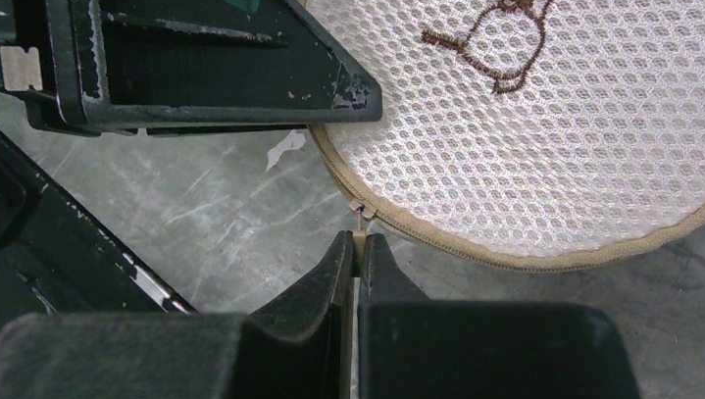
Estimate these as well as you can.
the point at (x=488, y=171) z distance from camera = 5.2 inches
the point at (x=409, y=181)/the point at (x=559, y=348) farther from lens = The point at (x=409, y=181)
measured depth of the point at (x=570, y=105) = 4.8 inches
